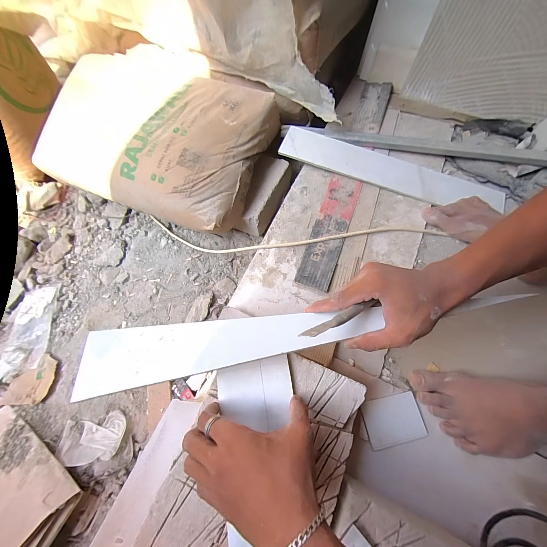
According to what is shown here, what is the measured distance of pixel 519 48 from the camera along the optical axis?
52.1 centimetres

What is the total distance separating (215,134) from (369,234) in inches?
15.11

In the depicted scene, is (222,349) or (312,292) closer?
(222,349)

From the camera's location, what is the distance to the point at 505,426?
34.6cm

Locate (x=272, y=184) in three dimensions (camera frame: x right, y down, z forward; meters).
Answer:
(-0.001, -0.220, 0.608)

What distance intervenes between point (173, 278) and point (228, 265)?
143mm

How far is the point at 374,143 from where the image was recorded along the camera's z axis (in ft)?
1.899

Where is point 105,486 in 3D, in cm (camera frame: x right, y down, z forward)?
(-31.8, 40.3, 46.6)

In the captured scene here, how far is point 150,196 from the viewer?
0.524 m

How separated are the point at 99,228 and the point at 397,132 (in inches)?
33.90

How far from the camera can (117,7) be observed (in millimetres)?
555

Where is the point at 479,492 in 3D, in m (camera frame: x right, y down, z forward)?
(0.299, 0.319, 0.358)

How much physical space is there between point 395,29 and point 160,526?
3.419 ft

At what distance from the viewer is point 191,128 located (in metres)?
0.520

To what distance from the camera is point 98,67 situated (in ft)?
2.157

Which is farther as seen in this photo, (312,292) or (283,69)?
(283,69)

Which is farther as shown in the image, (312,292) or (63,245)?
(63,245)

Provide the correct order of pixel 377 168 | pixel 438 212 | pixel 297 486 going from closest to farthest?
pixel 297 486
pixel 438 212
pixel 377 168

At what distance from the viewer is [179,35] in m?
0.582

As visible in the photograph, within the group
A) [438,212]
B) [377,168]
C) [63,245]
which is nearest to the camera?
[438,212]

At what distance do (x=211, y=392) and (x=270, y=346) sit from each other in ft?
0.389

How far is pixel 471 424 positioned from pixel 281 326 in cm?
32.5

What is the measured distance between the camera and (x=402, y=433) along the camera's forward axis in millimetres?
377
